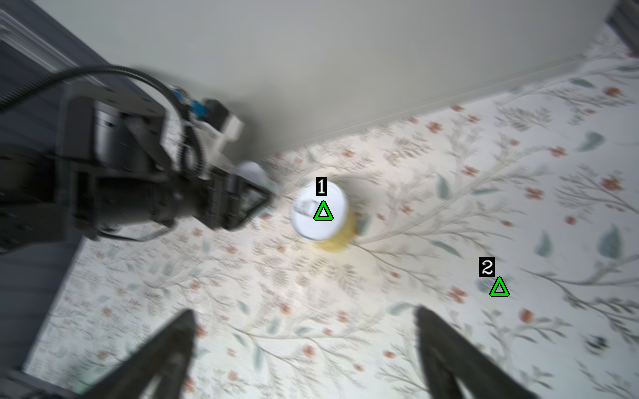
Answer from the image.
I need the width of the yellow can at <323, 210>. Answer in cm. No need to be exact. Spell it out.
Seven centimetres.

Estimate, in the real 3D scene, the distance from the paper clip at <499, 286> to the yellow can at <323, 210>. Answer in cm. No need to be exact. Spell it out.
Nineteen centimetres.

